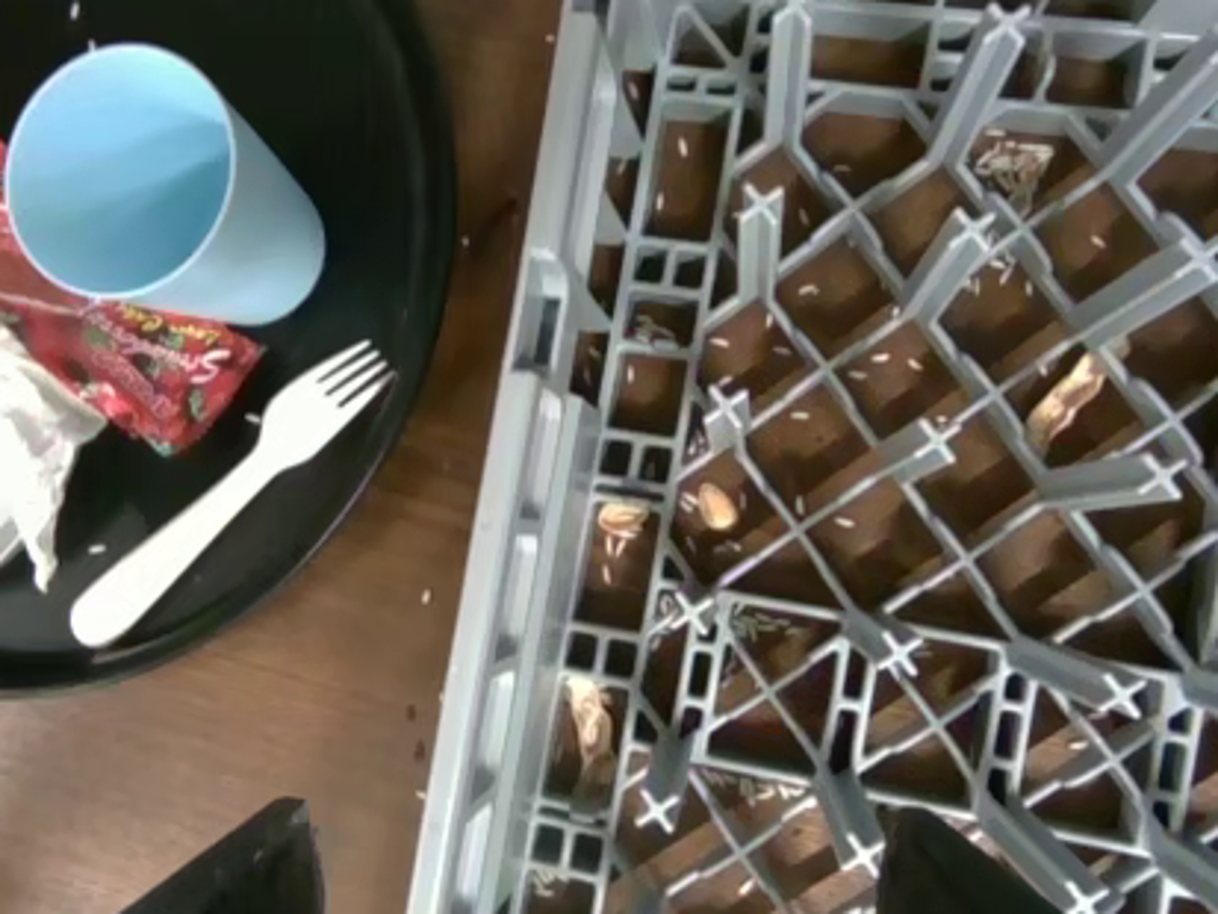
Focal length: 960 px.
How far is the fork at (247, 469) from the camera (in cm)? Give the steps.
Real size ≈ 15.9 cm
Edges: (75, 631), (374, 351)
Size in the image = √((374 − 75)² + (631 − 351)²) = 410 px
Distance from the camera = focal length × real size ÷ size in the image = 960 × 15.9 ÷ 410 = 37.2 cm
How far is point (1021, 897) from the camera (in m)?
0.073
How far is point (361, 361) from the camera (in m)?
0.356
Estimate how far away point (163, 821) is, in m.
0.369
